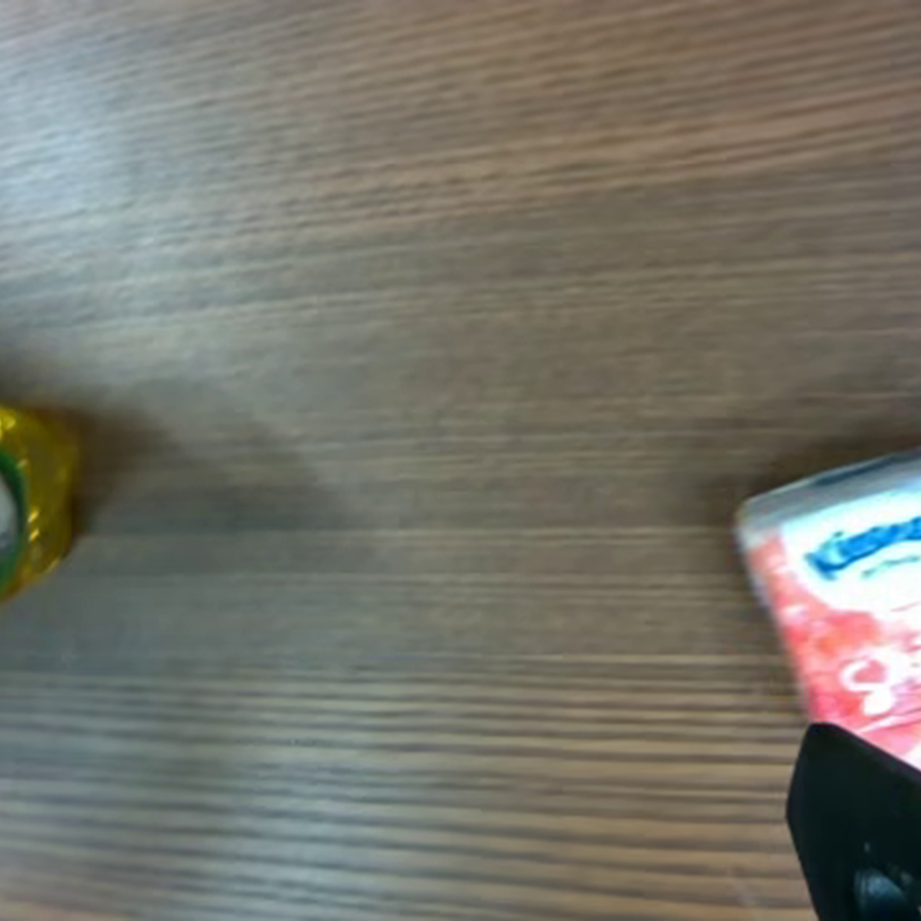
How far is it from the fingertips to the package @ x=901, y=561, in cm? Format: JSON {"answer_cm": 13.3}
